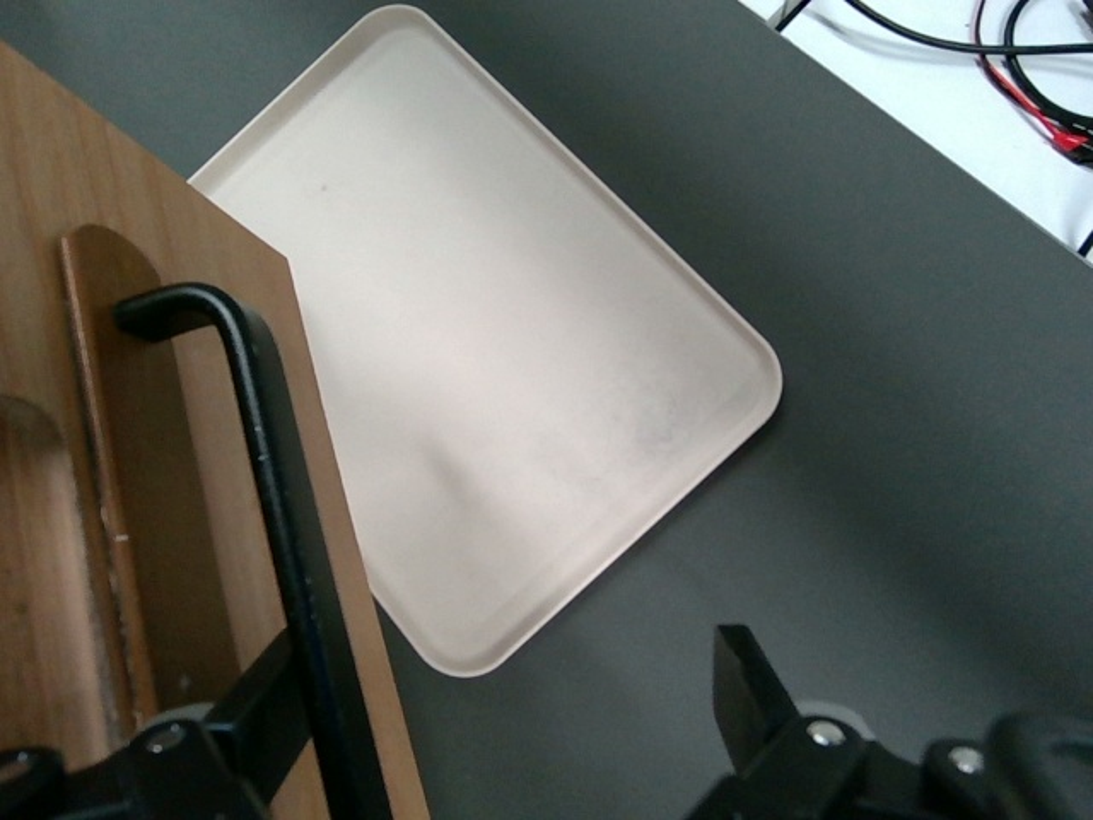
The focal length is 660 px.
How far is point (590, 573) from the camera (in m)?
0.383
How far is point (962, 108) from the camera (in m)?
0.386
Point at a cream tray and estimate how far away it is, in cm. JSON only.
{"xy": [497, 361], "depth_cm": 40.8}
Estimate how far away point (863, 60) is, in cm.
39.8
